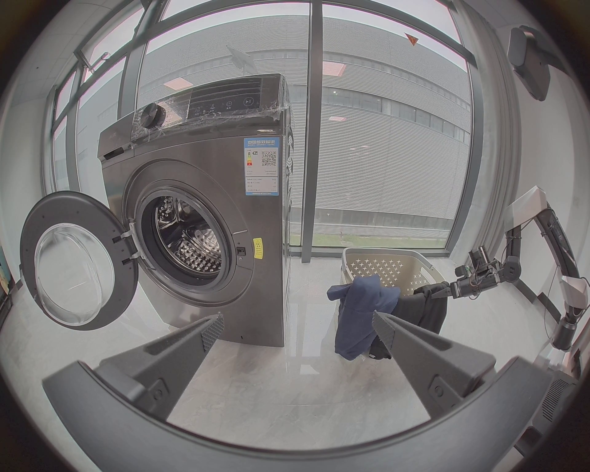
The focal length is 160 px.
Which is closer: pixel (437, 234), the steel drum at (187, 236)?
The steel drum at (187, 236) is the nearer one.
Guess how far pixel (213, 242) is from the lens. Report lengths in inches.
The camera is 26.3in from pixel (213, 242).
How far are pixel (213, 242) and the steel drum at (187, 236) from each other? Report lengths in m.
Somewhere around 0.167m.
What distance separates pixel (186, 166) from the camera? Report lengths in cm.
The camera is 28.4cm from pixel (186, 166).
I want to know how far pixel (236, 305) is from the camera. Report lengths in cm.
It's about 44.8cm away.
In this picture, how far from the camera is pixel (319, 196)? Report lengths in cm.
Looks like 109.9cm.
